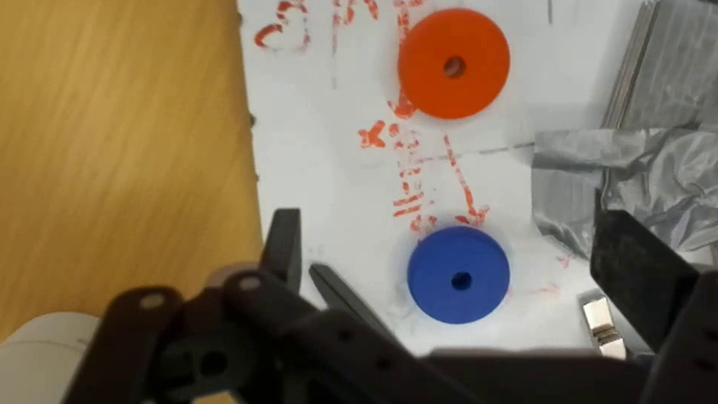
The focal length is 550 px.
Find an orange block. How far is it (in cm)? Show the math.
Pixel: (429, 87)
Edges: (398, 63), (509, 63)
Size in pixels = 509 - 398 = 111 px
Physical size ≈ 3.8 cm
Distance from the camera = focal length · physical size / size in pixels = 550 · 3.8 / 111 = 18.8 cm
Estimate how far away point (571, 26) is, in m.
0.191
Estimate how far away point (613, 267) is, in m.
0.148
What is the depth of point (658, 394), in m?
0.076
